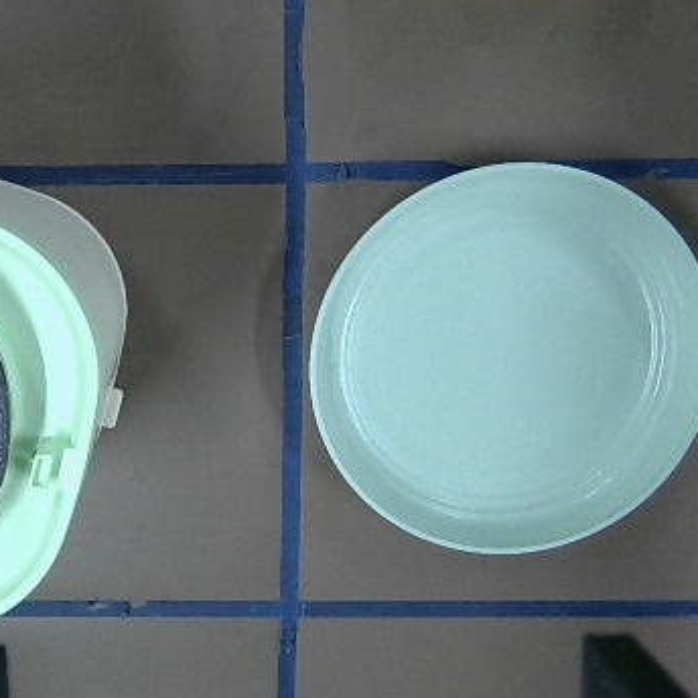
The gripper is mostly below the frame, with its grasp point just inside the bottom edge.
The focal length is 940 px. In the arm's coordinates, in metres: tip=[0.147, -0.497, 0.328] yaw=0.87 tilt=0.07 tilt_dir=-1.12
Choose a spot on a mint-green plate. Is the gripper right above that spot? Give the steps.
Mint-green plate: pixel (514, 350)
Going straight down, the gripper lands at: (262, 328)
Error right in the picture ≈ 0.130 m
Error up in the picture ≈ -0.011 m
Picture right, in the arm's axes = (cos(yaw), sin(yaw)) = (cos(0.87), sin(0.87)) = (0.645, 0.764)
Picture up, in the arm's axes = (-sin(yaw), cos(yaw)) = (-0.764, 0.645)
Move = error right * picture right + error up * picture up = 0.130 * (0.645, 0.764) + (-0.011) * (-0.764, 0.645) = (0.092, 0.092) m
Goal = tip + move = (0.147, -0.497) + (0.092, 0.092) = (0.239, -0.405) m
Distance to move = sqrt(0.092^2 + 0.092^2) = 0.130 m
Lined up (within 0.02 m)? 0.130 >= 0.02, so no
